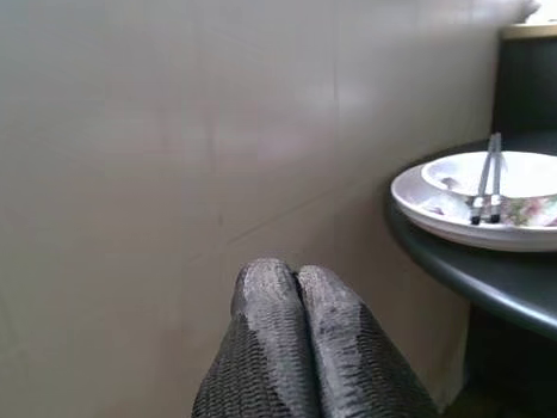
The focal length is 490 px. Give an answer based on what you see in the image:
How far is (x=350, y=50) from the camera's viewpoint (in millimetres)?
550

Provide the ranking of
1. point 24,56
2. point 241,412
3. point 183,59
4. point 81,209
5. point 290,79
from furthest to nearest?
point 290,79 → point 183,59 → point 81,209 → point 24,56 → point 241,412

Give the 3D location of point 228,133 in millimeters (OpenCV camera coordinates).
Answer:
(-44, -66, 430)

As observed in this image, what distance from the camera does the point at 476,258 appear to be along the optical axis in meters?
0.41

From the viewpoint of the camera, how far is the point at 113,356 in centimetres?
37.9

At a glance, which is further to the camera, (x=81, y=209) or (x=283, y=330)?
(x=81, y=209)

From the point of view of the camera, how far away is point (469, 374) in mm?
1027

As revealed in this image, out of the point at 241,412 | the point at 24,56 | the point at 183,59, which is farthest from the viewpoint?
the point at 183,59

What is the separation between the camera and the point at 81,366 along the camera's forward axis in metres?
0.36

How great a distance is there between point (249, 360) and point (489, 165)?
1.424 ft

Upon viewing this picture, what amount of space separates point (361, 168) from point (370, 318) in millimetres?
552

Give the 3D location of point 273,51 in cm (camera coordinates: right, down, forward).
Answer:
(-0.4, -14.4, 45.6)

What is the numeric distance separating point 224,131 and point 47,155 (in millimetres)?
160

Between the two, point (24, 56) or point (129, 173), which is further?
point (129, 173)

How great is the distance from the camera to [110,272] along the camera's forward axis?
361 millimetres

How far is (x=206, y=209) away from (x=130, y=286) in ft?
0.31

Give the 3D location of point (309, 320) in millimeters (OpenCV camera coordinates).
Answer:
(5, 17, 74)

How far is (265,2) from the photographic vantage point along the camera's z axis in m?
0.44

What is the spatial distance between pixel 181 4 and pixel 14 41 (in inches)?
5.20

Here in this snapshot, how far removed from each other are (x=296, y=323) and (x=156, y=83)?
0.33 m

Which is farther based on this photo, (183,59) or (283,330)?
(183,59)

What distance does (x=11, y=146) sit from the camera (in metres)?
0.29

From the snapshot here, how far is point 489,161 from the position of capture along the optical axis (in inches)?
17.98
